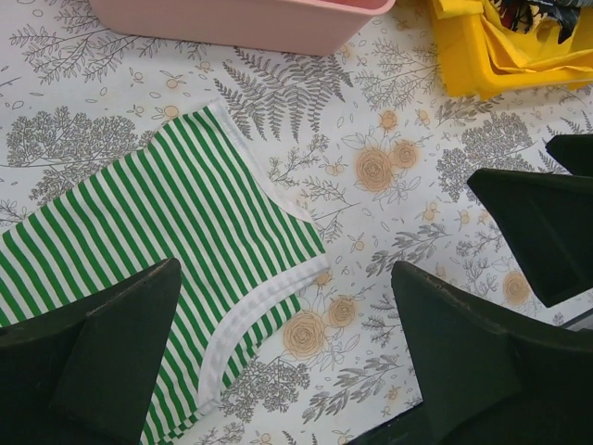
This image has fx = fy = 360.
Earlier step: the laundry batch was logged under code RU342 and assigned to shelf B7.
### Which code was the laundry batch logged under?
Code RU342

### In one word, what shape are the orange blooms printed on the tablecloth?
Round

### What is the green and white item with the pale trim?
It is a piece of striped fabric, possibly a garment, with white edging.

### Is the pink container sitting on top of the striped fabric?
No, it isn't.

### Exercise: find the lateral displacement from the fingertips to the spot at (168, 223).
Left 9.4 centimetres

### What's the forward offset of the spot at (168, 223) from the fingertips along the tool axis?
10.1 centimetres

